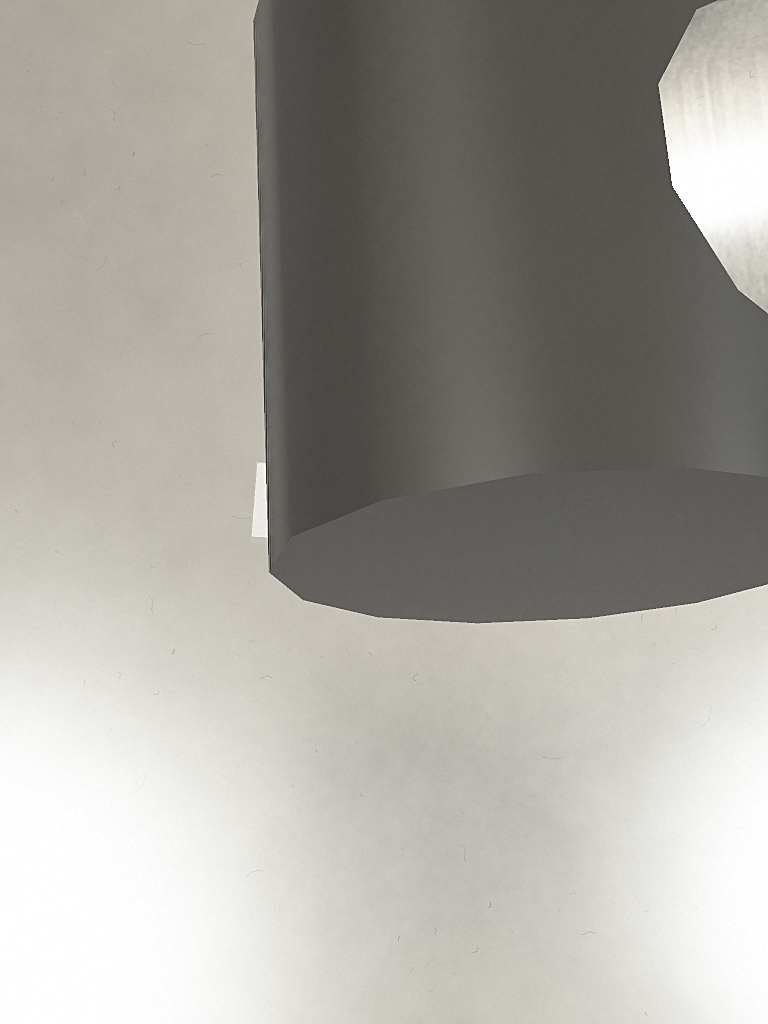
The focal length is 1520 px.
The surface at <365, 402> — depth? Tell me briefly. The depth is 24.5cm.
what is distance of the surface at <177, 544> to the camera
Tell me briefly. 82.0cm.
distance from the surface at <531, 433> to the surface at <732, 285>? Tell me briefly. Around 4.4cm, point to point.
